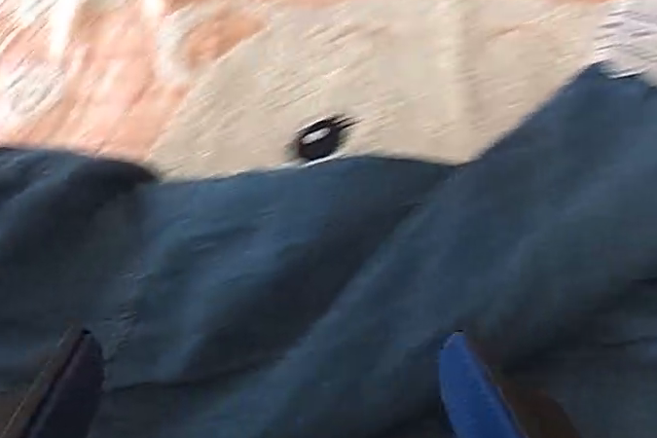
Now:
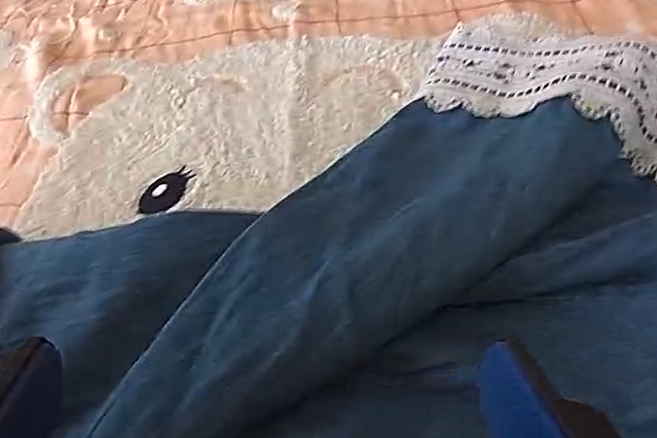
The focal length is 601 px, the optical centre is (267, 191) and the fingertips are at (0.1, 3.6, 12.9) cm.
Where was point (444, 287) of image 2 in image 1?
[653, 258]
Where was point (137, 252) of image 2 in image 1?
[323, 198]
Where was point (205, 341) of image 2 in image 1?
[406, 301]
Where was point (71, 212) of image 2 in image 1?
[214, 153]
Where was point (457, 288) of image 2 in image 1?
out of view
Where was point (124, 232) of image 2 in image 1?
[301, 175]
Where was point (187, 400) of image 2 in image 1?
[383, 365]
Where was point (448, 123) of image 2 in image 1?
[623, 91]
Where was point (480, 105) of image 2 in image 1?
[655, 76]
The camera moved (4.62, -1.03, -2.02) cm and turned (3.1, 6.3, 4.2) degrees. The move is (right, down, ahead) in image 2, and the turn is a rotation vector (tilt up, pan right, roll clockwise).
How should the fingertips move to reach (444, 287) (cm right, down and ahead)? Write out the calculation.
Same point in image 1: (653, 258)
Lens distortion: too large to triangulate
Depth by eye ≈ 19.2 cm
Right of the camera ≈ 5.9 cm
Down from the camera ≈ 3.2 cm
From the fingertips = (right, down, depth) − fingertips = (5.9, 3.2, 19.2) − (0.1, 3.6, 12.9) = (5.8, -0.4, 6.3) cm
Between the fingers? no
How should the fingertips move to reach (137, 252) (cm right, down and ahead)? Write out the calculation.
Same point in image 1: (323, 198)
Lens distortion: small
With the camera's turn undone = (323, 198) rotated by (-3.1, -6.3, -4.2) degrees = (258, 229)
Disparity in x = 258 − 137 = 121 px
Pixels from centre = 258 − 267 = -9 px
Depth = (focal length × move right − pixels from centre × move ahead) / disparity = (601 × 4.62 − (-9) × (-2.02)) / 121 = (2776.62 − 18.18) / 121 = 2758.44 / 121 = 22.8 cm
Right of the camera = (x − centre x) × depth / focal length = (137 − 267) × 22.8 / 601 = -4.9 cm
Down from the camera = (y − centre y) × depth / focal length = (252 − 191) × 22.8 / 601 = 2.3 cm
From the fingertips = (right, down, depth) − fingertips = (-4.9, 2.3, 22.8) − (0.1, 3.6, 12.9) = (-5.0, -1.3, 9.9) cm
Between the fingers? no
